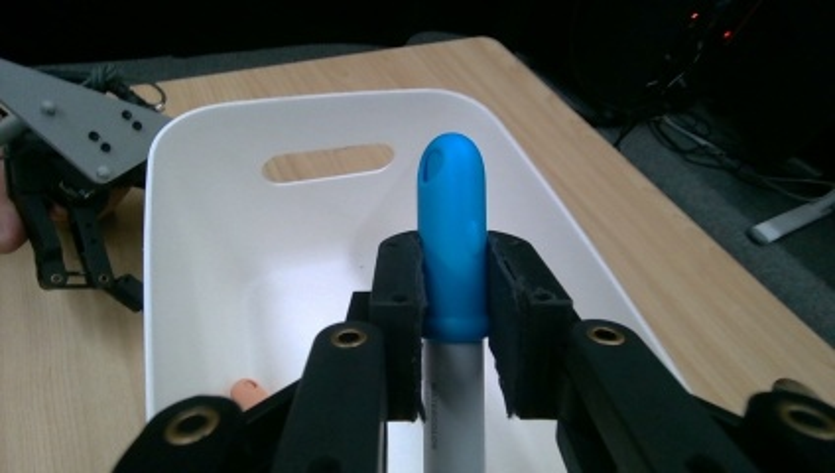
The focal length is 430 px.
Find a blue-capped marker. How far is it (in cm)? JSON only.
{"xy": [449, 172], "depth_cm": 9.8}
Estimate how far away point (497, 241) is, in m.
0.096
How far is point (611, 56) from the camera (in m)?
1.424
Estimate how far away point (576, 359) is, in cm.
6.5
